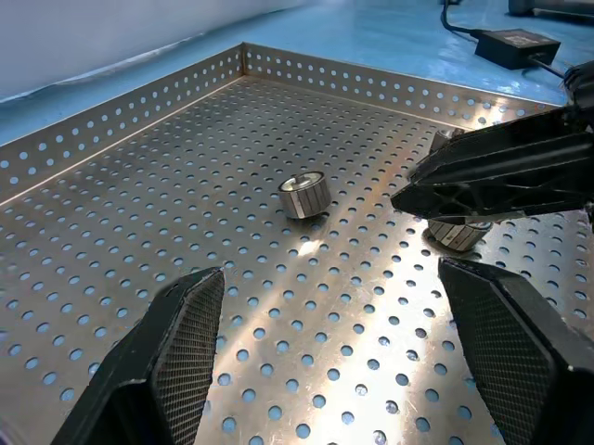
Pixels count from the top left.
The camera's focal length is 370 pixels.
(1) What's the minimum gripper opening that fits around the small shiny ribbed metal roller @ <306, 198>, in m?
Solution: About 0.033 m.
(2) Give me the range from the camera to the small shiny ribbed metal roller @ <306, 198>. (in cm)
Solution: About 24.8 cm.
